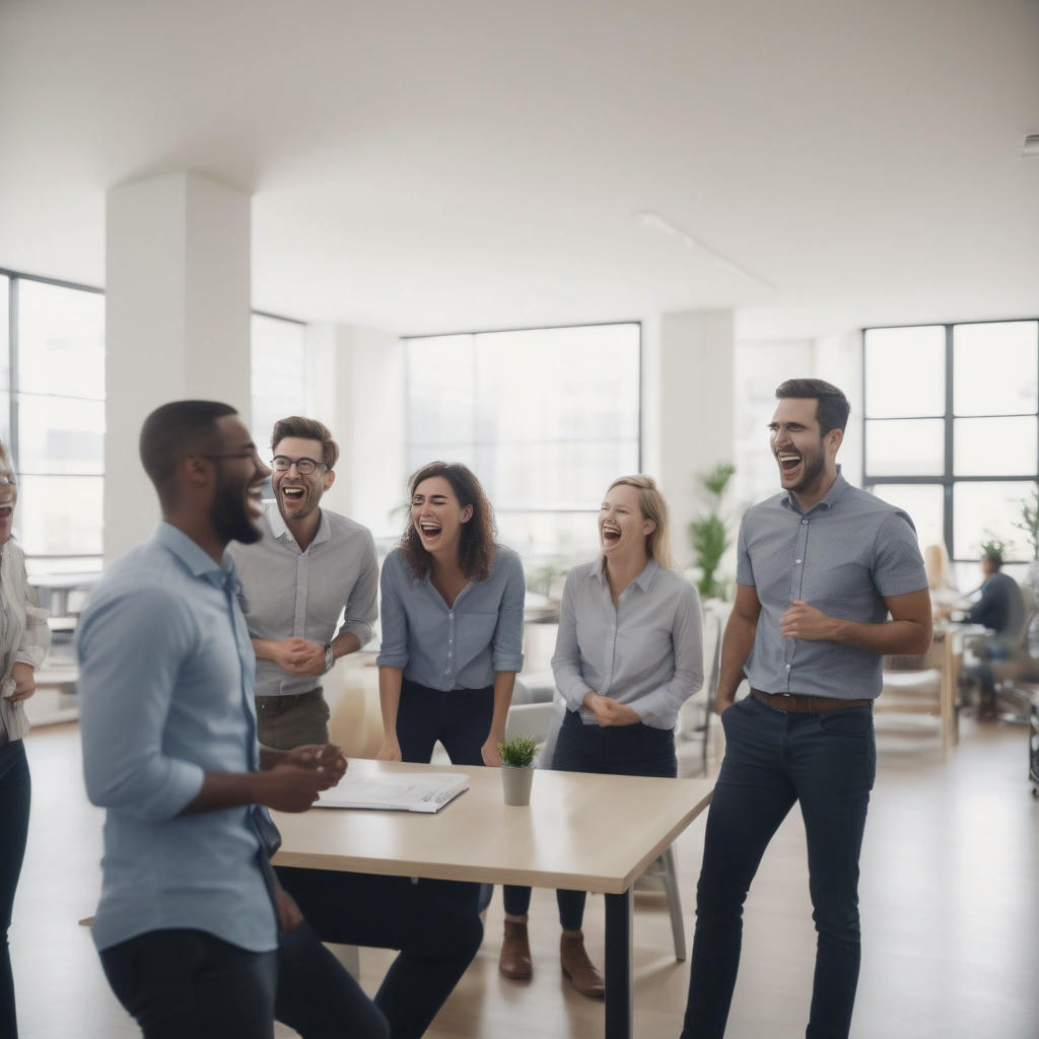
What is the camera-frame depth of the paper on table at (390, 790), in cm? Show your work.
Opposite edges: (322, 793), (463, 793)
True size across the view ≈ 33.2 cm
Apparent size = 463 - 322 = 141 px
Focal length ≈ 1100 px
Depth = focal length · true size / apparent size = 1100 · 33.2 / 141 = 259.0 cm
